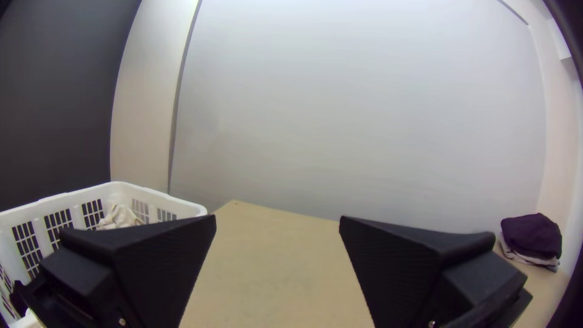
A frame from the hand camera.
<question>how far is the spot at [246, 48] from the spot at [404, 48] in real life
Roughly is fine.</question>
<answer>~0.56 metres</answer>
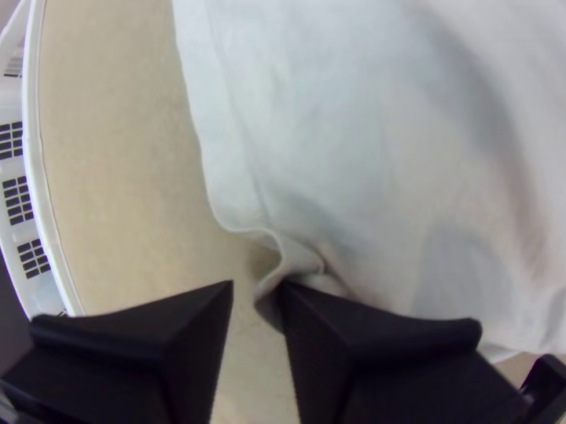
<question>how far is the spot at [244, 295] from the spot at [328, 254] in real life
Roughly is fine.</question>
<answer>~0.05 metres</answer>
